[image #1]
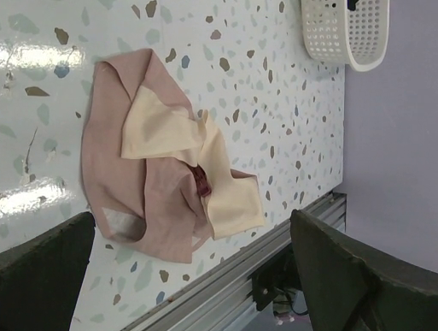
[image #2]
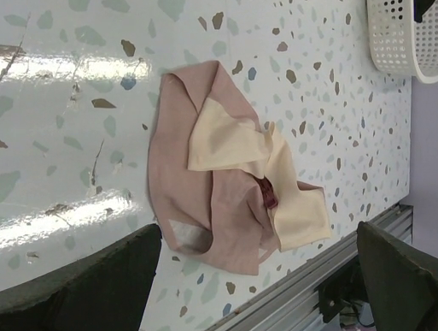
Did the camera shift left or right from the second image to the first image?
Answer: Right.
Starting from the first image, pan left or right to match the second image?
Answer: Left.
